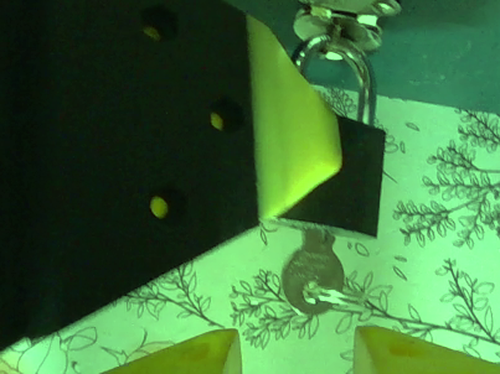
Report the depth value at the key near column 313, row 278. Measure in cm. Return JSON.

{"result_cm": 15.5}

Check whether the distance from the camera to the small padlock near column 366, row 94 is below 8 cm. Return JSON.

{"result": false}

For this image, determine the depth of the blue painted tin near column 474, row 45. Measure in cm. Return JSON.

{"result_cm": 11.6}

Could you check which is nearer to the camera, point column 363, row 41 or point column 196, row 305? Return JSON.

{"result": "point column 363, row 41"}

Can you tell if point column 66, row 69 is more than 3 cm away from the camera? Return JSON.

{"result": true}

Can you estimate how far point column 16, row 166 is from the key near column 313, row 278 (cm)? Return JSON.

{"result_cm": 10.6}

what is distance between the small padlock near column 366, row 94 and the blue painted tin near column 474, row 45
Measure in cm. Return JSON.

{"result_cm": 2.9}

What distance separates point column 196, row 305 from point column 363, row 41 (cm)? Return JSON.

{"result_cm": 9.5}

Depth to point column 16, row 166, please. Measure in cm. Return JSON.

{"result_cm": 6.8}

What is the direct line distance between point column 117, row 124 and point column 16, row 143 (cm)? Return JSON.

{"result_cm": 1.4}

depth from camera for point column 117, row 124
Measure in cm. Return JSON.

{"result_cm": 6.9}

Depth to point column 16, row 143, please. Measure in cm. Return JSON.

{"result_cm": 6.8}

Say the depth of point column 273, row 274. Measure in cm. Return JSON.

{"result_cm": 15.7}

